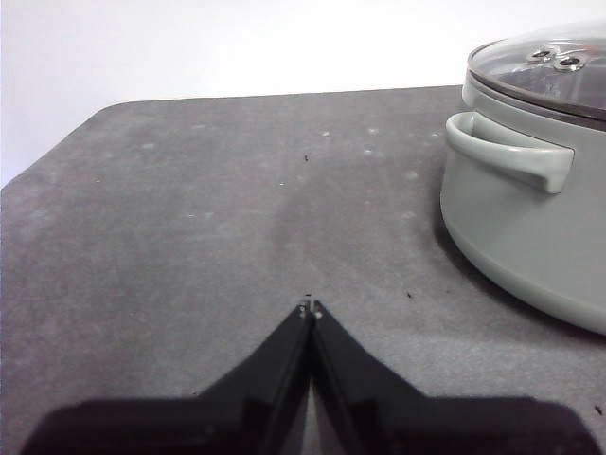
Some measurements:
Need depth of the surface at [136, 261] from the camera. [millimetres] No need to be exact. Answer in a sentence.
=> The distance from the camera to the surface at [136, 261] comes out to 363 mm.
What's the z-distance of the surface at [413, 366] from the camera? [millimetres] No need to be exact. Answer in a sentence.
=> The estimated depth of the surface at [413, 366] from the camera is 257 mm.
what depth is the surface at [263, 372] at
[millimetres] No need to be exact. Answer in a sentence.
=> The surface at [263, 372] lies at roughly 87 mm from the camera.
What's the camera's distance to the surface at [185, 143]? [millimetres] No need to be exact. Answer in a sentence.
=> The range from the camera to the surface at [185, 143] is 587 mm.
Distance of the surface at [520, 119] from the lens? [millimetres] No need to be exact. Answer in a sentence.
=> The camera sees the surface at [520, 119] at a depth of 237 mm.
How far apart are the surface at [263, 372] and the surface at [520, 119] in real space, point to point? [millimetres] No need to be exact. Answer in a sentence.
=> A straight line from the surface at [263, 372] to the surface at [520, 119] would be 214 mm long.
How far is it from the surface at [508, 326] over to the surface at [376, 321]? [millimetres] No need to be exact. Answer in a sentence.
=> The 3D distance between the surface at [508, 326] and the surface at [376, 321] comes to 84 mm.
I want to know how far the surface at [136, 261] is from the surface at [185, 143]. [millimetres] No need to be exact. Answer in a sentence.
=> As the crow flies, the surface at [136, 261] to the surface at [185, 143] is 267 mm.
